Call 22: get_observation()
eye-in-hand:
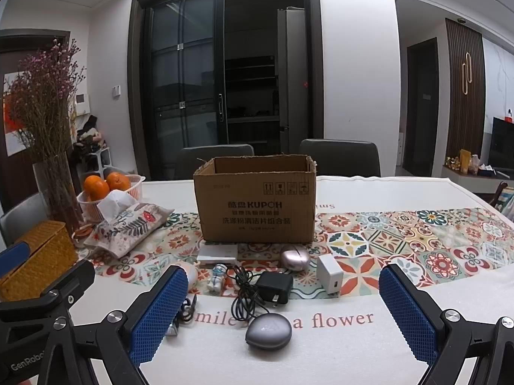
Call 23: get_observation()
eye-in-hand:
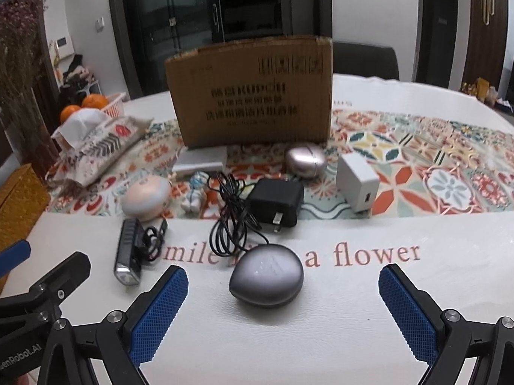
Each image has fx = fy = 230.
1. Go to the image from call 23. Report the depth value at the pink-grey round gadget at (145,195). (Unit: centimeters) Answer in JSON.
{"value_cm": 23.2}
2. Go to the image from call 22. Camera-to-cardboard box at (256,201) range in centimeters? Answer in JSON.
{"value_cm": 42.1}
